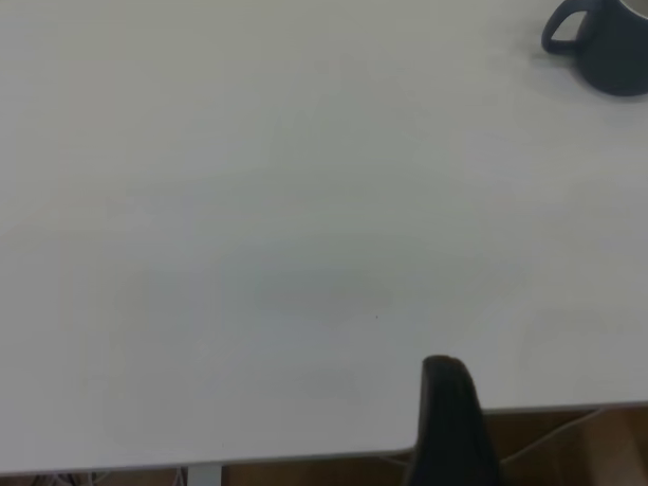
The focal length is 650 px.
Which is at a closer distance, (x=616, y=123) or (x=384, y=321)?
(x=384, y=321)

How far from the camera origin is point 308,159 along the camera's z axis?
0.541m

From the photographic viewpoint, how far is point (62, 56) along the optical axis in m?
0.592

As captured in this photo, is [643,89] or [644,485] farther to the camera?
[644,485]

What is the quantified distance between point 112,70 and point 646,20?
1.432 feet

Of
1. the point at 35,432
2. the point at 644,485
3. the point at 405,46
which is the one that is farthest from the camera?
the point at 644,485

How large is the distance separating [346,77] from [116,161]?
0.687ft

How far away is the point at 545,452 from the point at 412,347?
1010mm

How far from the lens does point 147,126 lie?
557mm

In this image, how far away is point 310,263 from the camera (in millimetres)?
498

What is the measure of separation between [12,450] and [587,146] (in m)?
0.492

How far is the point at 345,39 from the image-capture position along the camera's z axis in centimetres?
59.8

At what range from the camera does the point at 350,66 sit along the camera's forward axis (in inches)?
23.00

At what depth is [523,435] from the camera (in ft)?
4.404

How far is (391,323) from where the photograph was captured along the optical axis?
47.6 cm

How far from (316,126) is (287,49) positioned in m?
0.089

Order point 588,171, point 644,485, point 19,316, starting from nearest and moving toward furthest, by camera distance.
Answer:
point 19,316
point 588,171
point 644,485

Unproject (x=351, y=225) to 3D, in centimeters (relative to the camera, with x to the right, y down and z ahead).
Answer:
(2.2, -1.4, 51.2)

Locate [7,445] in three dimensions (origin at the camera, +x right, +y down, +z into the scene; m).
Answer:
(-0.212, 0.136, 0.441)

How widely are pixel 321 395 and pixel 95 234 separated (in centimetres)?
21.8

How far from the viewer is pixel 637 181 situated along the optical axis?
526 mm

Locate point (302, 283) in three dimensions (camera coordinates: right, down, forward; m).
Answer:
(-0.016, 0.031, 0.491)

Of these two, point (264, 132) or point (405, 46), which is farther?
point (405, 46)
